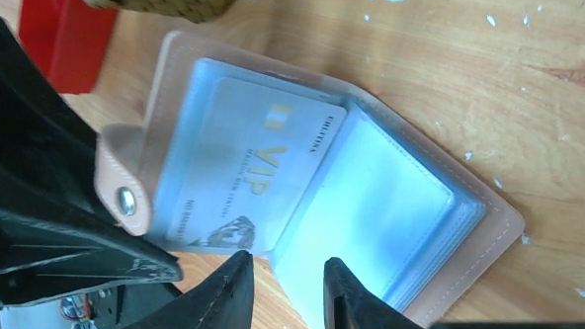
Measuring how far the red block at (65, 29) is from the pale credit card at (269, 130), with the tape's end hooked on the red block at (65, 29), which way does the tape run across the photo: left or right? Format: JSON
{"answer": "right"}
If a robot asked for the rightmost of the pale credit card at (269, 130) and the red block at (65, 29) picked the pale credit card at (269, 130), did it make a mistake? Format: JSON
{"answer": "no"}
